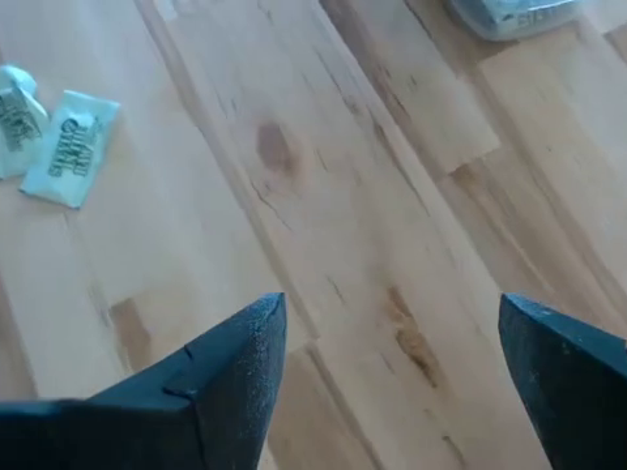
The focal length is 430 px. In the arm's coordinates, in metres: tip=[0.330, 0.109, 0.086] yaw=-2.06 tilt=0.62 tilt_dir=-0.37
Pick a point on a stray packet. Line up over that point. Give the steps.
Stray packet: at (62, 174)
Spot straight below the gripper: (394, 326)
Gap right in the picture ≈ -0.182 m
Gap up in the picture ≈ 0.081 m
Picture right, in the arm's axes = (cos(yaw), sin(yaw)) = (cos(-2.06), sin(-2.06)) = (-0.470, -0.883)
Picture up, in the arm's axes = (-sin(yaw), cos(yaw)) = (0.883, -0.470)
Move = gap right · picture right + gap up · picture up = -0.182 · (-0.470, -0.883) + 0.081 · (0.883, -0.470) = (0.157, 0.123) m
Goal = tip + move = (0.330, 0.109) + (0.157, 0.123) = (0.487, 0.232) m
Distance to move = √(0.157² + 0.123²) = 0.199 m
Lined up before moving (within 0.02 m)? 0.199 ≥ 0.02, so no
